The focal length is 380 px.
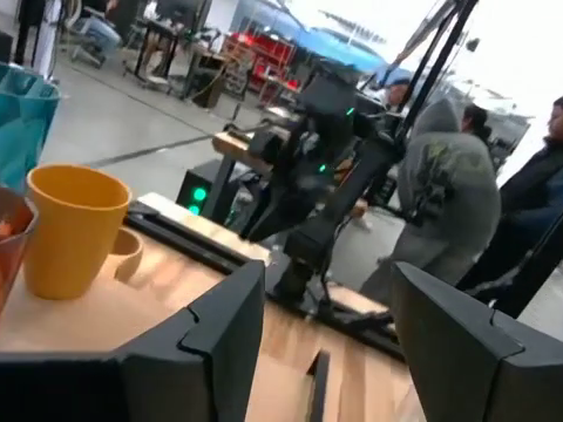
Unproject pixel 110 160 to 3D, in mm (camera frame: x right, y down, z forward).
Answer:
(-1420, -426, 3226)

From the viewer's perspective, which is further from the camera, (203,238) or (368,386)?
(203,238)

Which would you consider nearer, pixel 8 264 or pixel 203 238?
pixel 8 264

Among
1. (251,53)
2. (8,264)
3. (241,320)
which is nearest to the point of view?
(241,320)

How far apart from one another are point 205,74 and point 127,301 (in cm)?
567.5

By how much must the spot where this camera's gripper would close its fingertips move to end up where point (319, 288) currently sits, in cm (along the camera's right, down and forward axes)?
(6.4, 14.2, 67.4)

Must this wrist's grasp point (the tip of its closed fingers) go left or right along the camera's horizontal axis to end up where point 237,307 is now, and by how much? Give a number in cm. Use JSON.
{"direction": "left", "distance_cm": 2.4}

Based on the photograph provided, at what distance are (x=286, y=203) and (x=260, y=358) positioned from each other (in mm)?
211

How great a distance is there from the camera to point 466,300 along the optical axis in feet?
0.25

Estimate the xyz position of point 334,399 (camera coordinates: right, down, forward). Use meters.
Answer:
(0.083, 0.290, 0.576)

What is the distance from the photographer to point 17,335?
11.81 inches

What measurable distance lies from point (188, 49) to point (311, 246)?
5.52 metres

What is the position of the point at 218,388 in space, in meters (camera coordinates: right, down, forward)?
(-0.011, 0.031, 0.066)

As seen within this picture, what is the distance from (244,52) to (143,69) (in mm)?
1515

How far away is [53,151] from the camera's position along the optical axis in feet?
9.69

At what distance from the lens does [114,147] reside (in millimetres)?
3509

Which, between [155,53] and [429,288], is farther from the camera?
[155,53]

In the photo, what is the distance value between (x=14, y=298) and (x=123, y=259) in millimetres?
236

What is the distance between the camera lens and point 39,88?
35.0cm

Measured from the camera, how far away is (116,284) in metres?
0.39

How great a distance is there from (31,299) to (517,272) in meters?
0.70

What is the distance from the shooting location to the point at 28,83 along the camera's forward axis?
0.35 metres

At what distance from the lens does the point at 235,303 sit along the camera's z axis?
0.08 m

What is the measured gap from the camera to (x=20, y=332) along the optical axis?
303 mm

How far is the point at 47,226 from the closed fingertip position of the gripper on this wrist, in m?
0.27

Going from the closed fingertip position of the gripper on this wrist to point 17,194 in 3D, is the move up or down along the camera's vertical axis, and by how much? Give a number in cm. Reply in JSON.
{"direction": "up", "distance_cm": 3.1}

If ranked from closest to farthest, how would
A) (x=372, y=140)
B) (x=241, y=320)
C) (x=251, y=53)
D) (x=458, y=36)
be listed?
(x=241, y=320)
(x=372, y=140)
(x=458, y=36)
(x=251, y=53)
